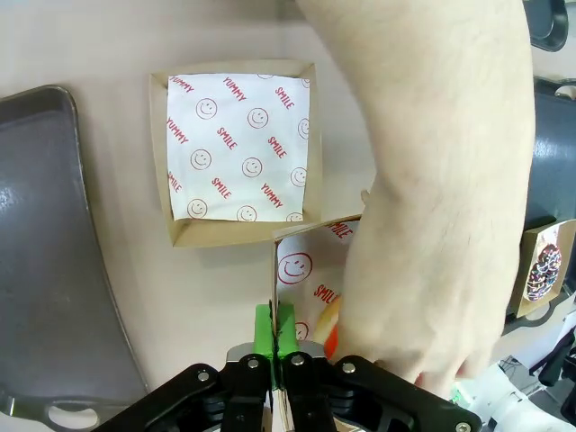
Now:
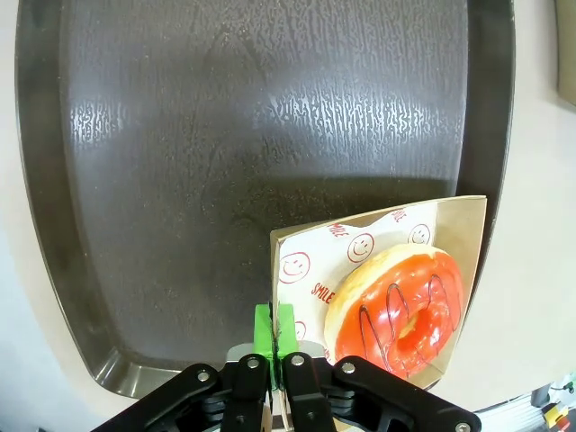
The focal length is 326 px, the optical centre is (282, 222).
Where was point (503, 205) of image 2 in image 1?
[161, 312]
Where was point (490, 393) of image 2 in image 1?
out of view
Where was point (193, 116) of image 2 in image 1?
out of view
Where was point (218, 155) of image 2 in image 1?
out of view
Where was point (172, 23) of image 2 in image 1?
out of view
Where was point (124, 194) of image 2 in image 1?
out of view
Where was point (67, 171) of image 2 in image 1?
out of view
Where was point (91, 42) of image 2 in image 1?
out of view
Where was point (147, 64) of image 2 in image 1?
out of view
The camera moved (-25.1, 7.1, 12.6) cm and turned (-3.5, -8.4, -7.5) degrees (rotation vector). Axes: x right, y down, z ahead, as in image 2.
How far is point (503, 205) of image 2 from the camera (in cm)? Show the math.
In image 1: (161, 312)
Lens distortion: too large to triangulate
Depth ≈ 20.5 cm
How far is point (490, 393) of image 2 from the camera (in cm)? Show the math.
In image 1: out of view, so can't triangulate
Depth ≈ 29.4 cm
